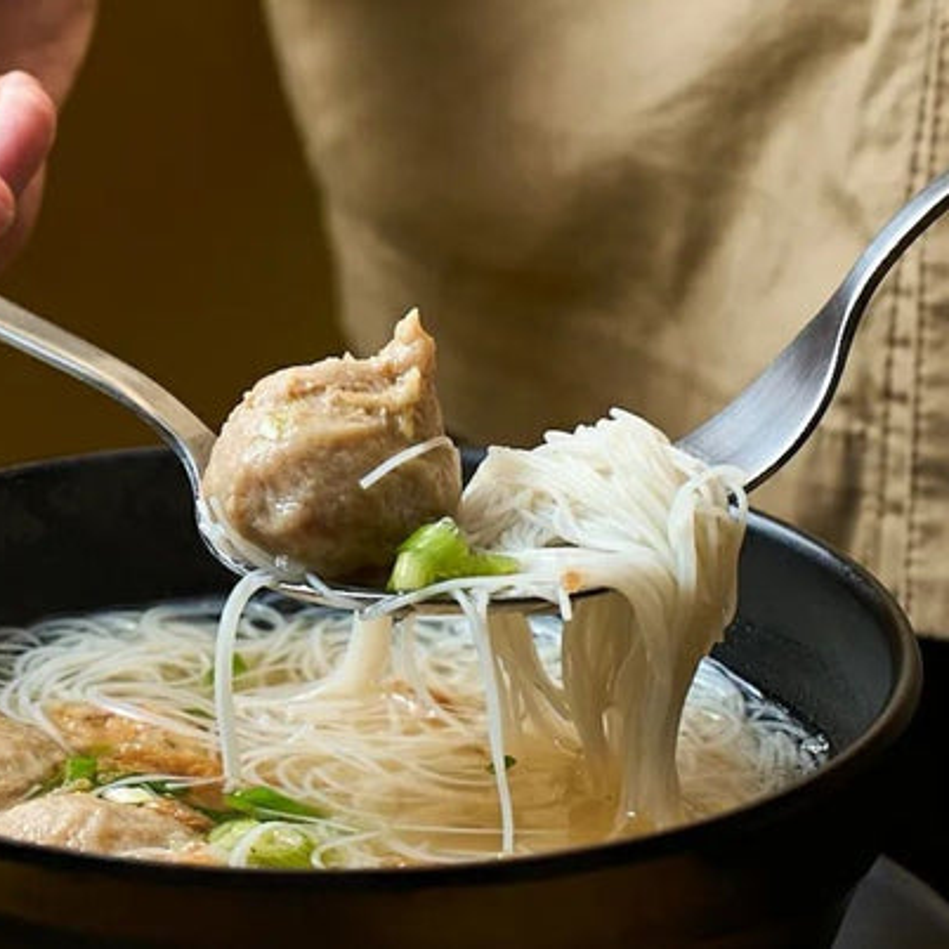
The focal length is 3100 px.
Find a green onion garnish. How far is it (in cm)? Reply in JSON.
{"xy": [442, 558], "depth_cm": 46.1}
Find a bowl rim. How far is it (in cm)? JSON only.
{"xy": [225, 874], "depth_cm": 38.0}
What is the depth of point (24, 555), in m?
0.545
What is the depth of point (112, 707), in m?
0.532
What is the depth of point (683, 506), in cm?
47.9
